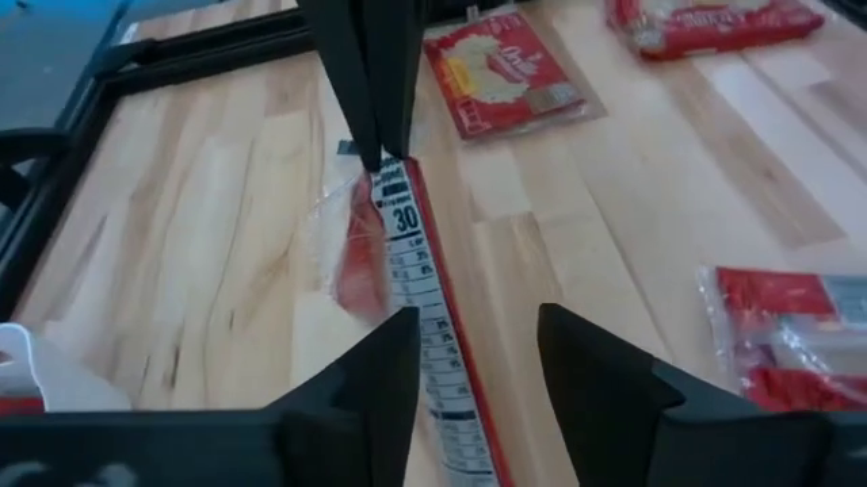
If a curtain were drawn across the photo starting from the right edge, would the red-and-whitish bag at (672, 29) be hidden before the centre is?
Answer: Yes.
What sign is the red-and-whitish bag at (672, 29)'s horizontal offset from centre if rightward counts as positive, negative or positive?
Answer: Positive.
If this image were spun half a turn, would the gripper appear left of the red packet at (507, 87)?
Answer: No.
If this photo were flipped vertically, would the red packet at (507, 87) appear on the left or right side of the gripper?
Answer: Right.
